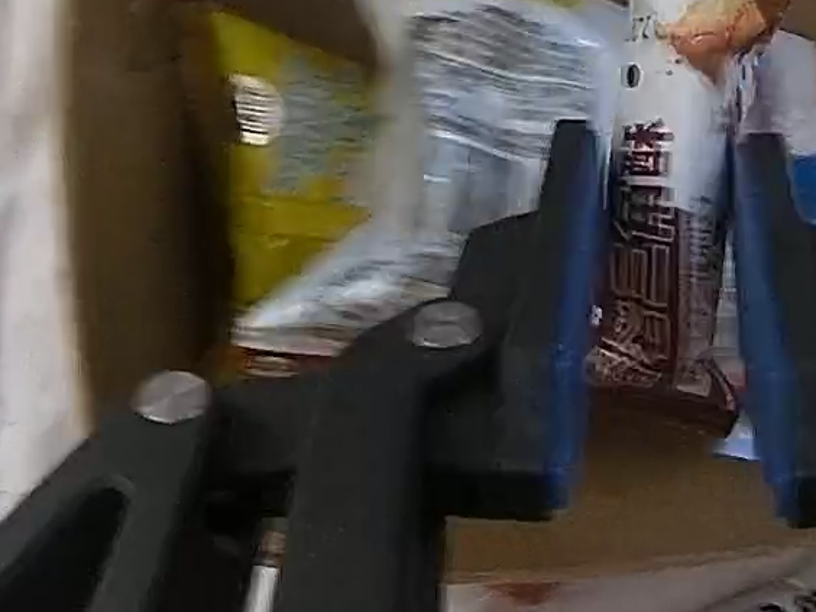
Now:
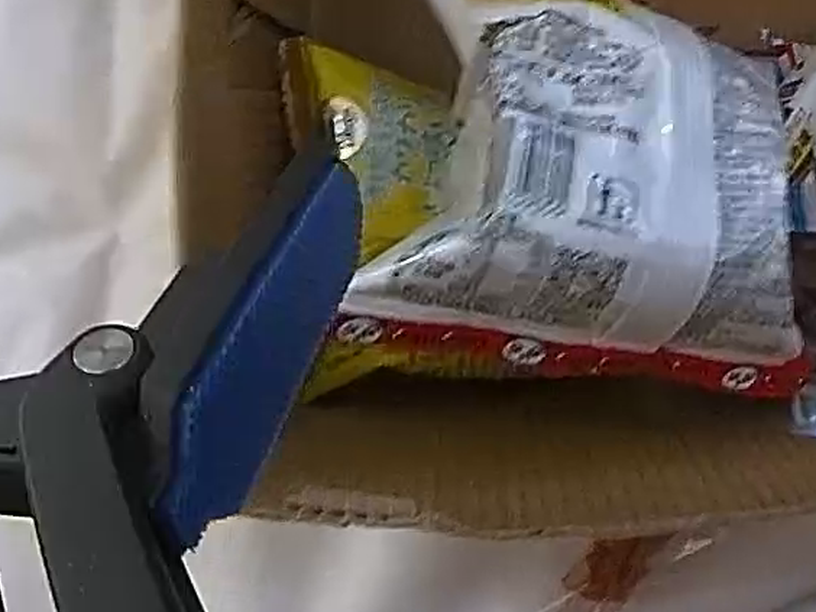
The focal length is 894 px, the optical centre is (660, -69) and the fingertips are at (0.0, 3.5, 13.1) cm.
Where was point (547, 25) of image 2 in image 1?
[482, 21]
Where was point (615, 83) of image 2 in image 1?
[556, 93]
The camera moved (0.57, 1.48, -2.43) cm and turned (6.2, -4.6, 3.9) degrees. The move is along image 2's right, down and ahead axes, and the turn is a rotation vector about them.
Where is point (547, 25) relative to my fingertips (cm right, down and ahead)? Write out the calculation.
Same point in image 1: (482, 21)
Lens distortion: small
With the camera's turn undone = (482, 21) rotated by (-6.2, 4.6, -3.9) degrees = (563, 128)
Parallax in y = 128 - 25 = 103 px
Pixels from centre = 128 - (-69) = 197 px
Depth = (focal length * move down - pixels from centre * move ahead) / parallax = (894 * 1.48 - 197 * (-2.43)) / 103 = (1323.12 - (-478.71)) / 103 = 1801.83 / 103 = 17.5 cm
Right of the camera = (x - centre x) * depth / focal length = (547 - 660) * 17.5 / 894 = -2.2 cm
Down from the camera = (y - centre y) * depth / focal length = (25 - (-69)) * 17.5 / 894 = 1.8 cm
From the fingertips = (right, down, depth) - fingertips = (-2.2, 1.8, 17.5) - (0.0, 3.5, 13.1) = (-2.2, -1.7, 4.4) cm
Is that point where the fingertips would close? no
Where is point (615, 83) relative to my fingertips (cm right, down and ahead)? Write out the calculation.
Same point in image 1: (556, 93)
Lens distortion: small
With the camera's turn undone = (556, 93) rotated by (-6.2, 4.6, -3.9) degrees = (641, 199)
Parallax in y = 199 - 83 = 116 px
Pixels from centre = 199 - (-69) = 268 px
Depth = (focal length * move down - pixels from centre * move ahead) / parallax = (894 * 1.48 - 268 * (-2.43)) / 116 = (1323.12 - (-651.24)) / 116 = 1974.36 / 116 = 17.0 cm
Right of the camera = (x - centre x) * depth / focal length = (615 - 660) * 17.0 / 894 = -0.9 cm
Down from the camera = (y - centre y) * depth / focal length = (83 - (-69)) * 17.0 / 894 = 2.9 cm
From the fingertips = (right, down, depth) - fingertips = (-0.9, 2.9, 17.0) - (0.0, 3.5, 13.1) = (-0.9, -0.6, 3.9) cm
Is that point where the fingertips would close? no
